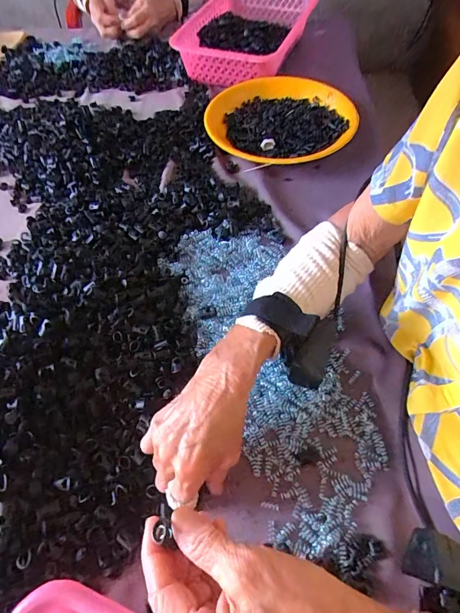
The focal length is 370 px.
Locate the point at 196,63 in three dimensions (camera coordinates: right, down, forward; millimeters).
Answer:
(-65, -470, 716)

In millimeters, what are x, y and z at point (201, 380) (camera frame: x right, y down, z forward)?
(-24, 63, 315)

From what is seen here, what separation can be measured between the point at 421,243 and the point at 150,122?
0.517 m

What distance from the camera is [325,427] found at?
37.0cm

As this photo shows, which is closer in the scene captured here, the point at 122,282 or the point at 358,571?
the point at 358,571

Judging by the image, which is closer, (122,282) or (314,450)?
(314,450)

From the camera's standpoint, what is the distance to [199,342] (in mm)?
419

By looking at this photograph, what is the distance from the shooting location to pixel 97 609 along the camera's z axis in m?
0.248

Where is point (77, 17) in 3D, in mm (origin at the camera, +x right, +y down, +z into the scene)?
(-410, -778, 996)

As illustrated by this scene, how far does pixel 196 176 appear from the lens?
579 mm

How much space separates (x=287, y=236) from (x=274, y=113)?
0.262 meters

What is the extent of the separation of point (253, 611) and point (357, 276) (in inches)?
11.89

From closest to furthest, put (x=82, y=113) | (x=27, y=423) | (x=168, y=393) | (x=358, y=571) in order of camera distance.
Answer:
(x=358, y=571)
(x=27, y=423)
(x=168, y=393)
(x=82, y=113)

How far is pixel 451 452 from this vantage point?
0.330 m

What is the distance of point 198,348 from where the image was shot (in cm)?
41.7

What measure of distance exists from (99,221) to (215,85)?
0.429 metres

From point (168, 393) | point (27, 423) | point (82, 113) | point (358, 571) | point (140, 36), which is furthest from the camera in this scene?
point (140, 36)

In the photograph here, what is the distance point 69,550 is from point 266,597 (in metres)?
0.201

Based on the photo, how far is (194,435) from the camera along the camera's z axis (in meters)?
0.288

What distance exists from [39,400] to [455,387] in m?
0.384

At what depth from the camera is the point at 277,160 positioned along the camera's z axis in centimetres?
55.3

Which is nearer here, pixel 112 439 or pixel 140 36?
pixel 112 439

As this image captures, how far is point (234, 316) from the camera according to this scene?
1.399 ft
